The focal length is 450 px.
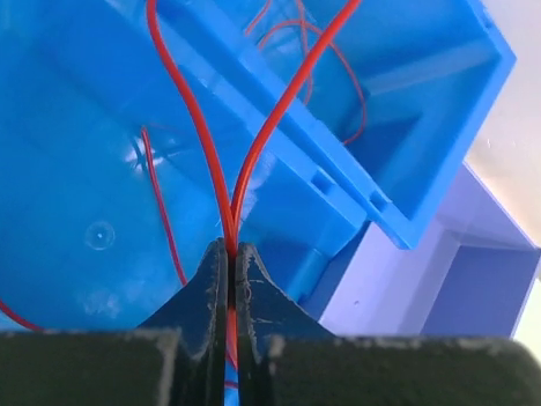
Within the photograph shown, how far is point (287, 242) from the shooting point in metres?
0.288

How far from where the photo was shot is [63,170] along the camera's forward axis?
25.1cm

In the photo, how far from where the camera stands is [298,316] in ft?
0.289

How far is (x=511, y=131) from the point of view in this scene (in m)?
0.390

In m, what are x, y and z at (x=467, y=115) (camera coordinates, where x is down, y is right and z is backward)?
(-0.052, 0.115, -0.272)

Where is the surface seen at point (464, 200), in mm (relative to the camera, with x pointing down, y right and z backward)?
(-2, 151, -364)

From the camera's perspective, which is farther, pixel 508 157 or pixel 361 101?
pixel 508 157

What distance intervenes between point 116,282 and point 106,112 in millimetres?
102

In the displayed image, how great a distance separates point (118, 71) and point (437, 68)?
0.706 feet

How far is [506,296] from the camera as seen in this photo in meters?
0.368

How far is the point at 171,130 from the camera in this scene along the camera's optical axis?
24.5 cm

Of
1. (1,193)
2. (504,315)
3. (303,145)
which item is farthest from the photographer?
(504,315)

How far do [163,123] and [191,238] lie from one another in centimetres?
8.5

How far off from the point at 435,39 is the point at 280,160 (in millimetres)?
169

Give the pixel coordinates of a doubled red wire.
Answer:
(234,229)

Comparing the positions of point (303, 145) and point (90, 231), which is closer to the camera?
point (303, 145)

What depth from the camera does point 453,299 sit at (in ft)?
1.307

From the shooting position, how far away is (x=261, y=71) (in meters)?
0.195
